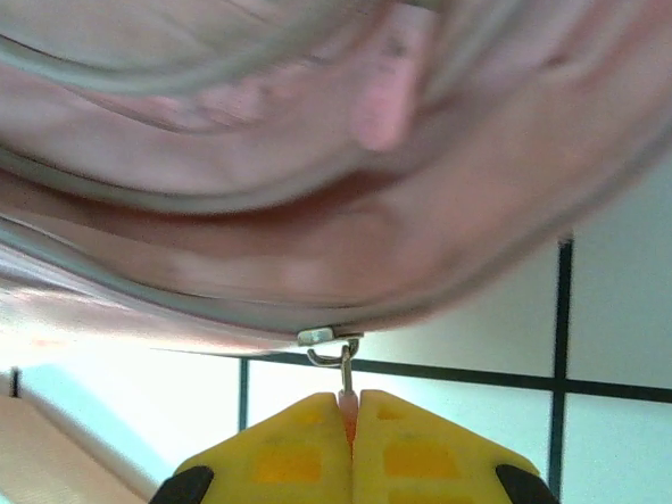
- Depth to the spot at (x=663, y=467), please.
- It's roughly 12.2 centimeters from the lens.
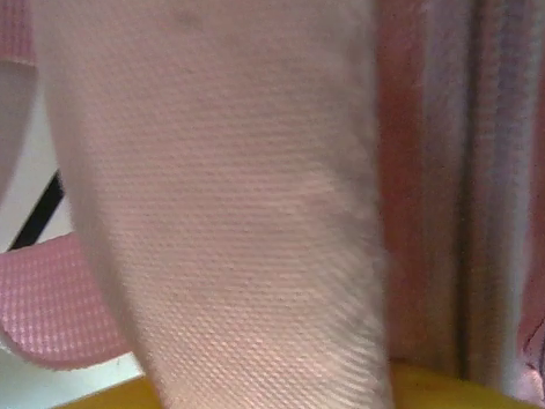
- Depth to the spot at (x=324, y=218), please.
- It's roughly 5.5 centimeters from the lens.
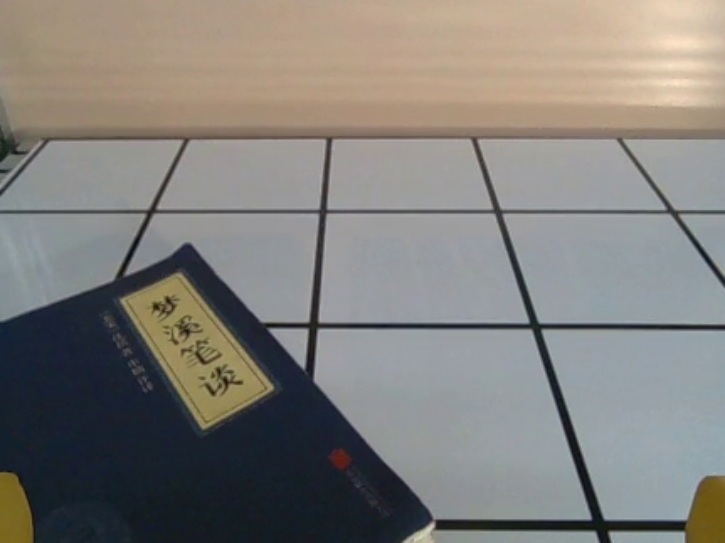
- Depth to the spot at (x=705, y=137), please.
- It's roughly 48.2 centimeters from the lens.
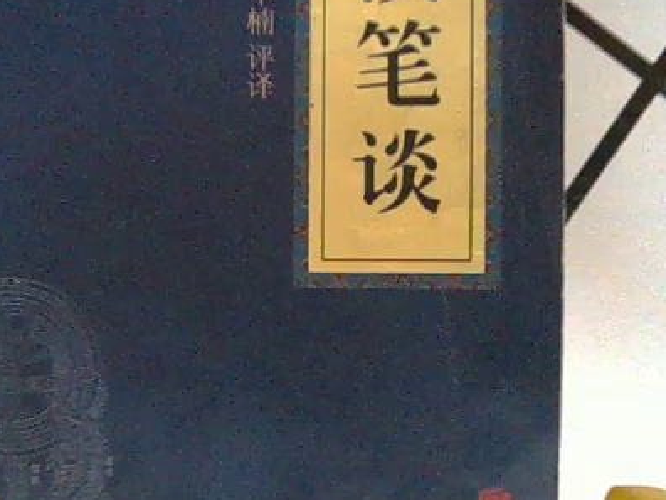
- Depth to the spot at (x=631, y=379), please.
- It's roughly 13.4 centimeters from the lens.
